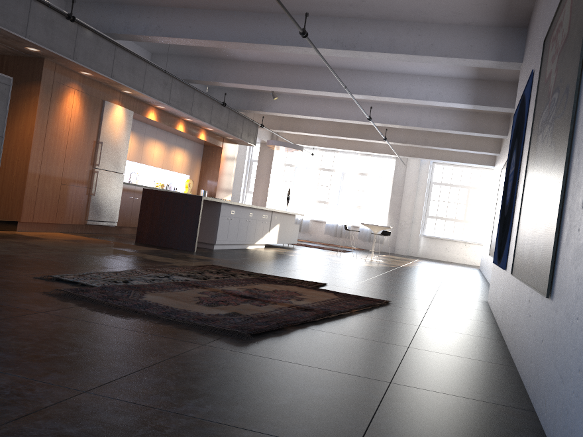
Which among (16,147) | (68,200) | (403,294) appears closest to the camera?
(403,294)

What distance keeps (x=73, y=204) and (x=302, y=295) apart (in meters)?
5.95

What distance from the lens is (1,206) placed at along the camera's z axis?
9.42 m

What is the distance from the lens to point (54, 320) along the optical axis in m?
3.60

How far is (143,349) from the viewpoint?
3.17 meters

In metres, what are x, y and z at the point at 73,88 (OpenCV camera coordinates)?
(-3.64, -2.17, 10.04)

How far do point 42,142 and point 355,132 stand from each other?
10143mm

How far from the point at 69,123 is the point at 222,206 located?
3002 millimetres

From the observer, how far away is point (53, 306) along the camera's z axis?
399 centimetres

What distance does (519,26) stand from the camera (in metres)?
8.17

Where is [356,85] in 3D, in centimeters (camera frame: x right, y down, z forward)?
(131, -270, 1182)

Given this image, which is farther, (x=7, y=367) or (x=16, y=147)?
(x=16, y=147)

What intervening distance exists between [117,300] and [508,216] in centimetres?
437

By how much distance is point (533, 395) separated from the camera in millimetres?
3071

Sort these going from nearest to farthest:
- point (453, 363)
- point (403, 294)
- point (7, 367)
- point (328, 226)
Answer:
point (7, 367) < point (453, 363) < point (403, 294) < point (328, 226)

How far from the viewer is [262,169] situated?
21417 mm

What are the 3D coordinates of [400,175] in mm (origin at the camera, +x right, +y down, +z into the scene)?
(4276, -1677, 22808)

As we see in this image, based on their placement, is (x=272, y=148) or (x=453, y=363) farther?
(x=272, y=148)

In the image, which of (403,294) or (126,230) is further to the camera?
(126,230)

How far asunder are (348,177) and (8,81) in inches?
648

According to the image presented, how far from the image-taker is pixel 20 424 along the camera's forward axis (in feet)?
6.56

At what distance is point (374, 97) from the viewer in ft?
38.6

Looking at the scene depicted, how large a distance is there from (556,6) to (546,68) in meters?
0.51
